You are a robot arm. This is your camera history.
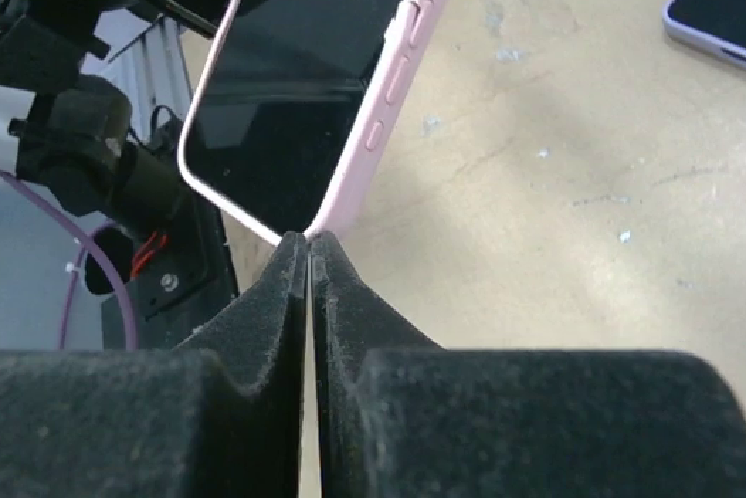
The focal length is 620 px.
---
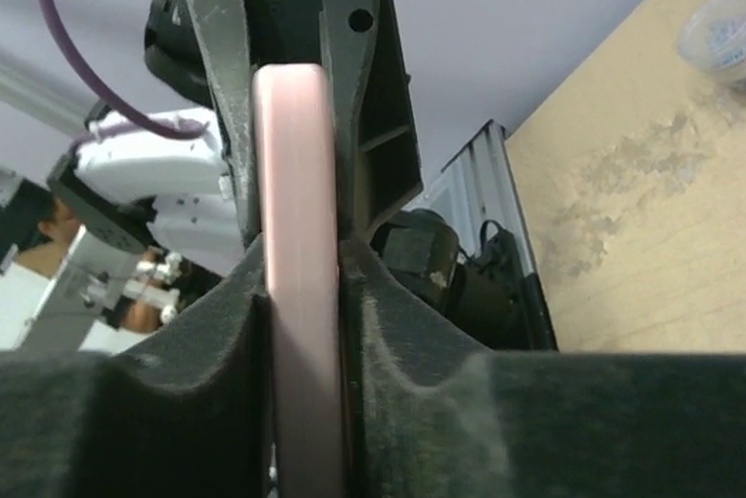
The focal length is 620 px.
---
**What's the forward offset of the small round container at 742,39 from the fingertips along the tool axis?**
240 mm.

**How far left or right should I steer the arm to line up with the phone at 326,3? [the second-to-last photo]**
4 mm right.

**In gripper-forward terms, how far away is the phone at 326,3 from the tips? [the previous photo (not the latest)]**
55 mm.

